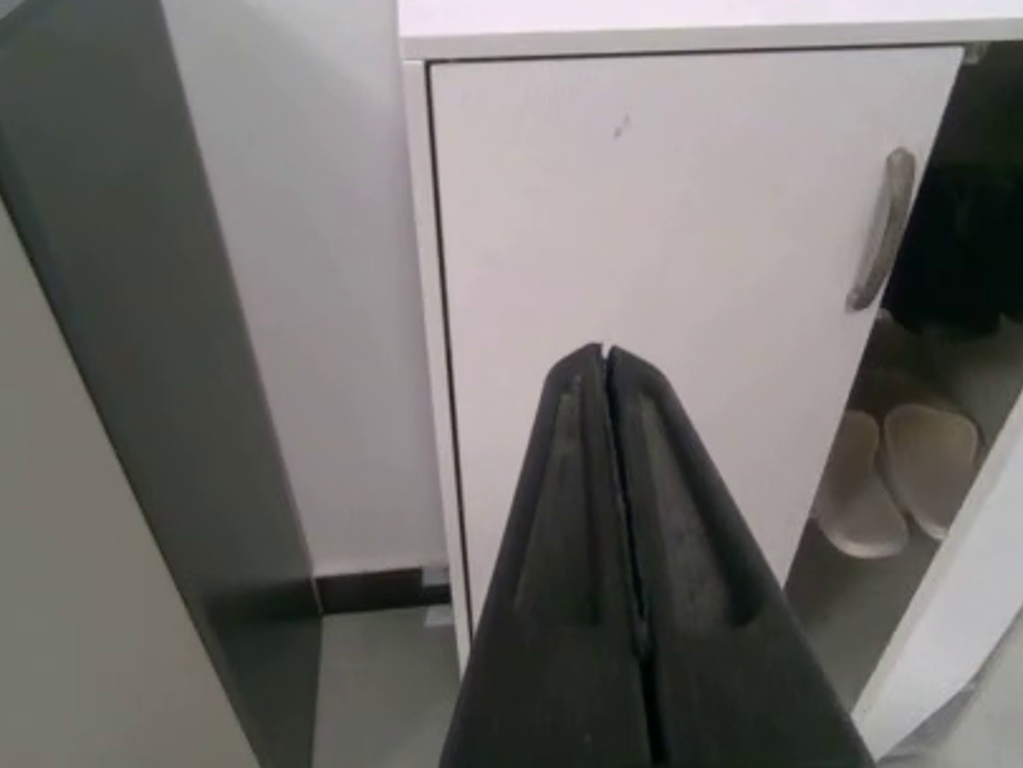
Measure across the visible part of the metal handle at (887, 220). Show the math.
True span ≈ 8.8 cm
Edges: (862, 310), (908, 150)
Apparent span = √((908 - 862)² + (310 - 150)²) = 166 px
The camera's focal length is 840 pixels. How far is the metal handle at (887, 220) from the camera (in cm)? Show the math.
Distance = focal length · true span / apparent span = 840 · 8.8 / 166 = 44.5 cm
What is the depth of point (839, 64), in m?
0.358
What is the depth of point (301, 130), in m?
0.622
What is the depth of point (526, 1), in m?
0.360
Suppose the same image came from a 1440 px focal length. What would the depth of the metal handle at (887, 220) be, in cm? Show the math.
Distance = focal length · true span / apparent span = 1440 · 8.8 / 166 = 76.3 cm
